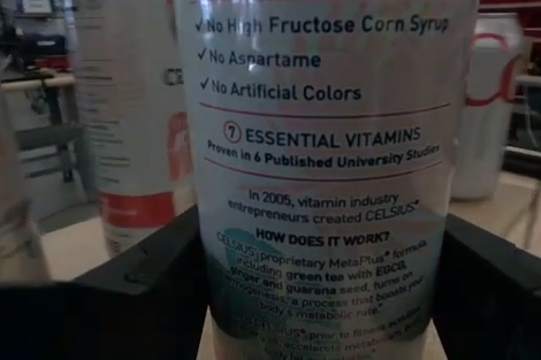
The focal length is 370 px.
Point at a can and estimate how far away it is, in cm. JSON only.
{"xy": [498, 32], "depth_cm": 22.0}
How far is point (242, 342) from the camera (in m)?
0.079
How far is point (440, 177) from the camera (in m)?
0.070
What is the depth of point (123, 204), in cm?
16.2
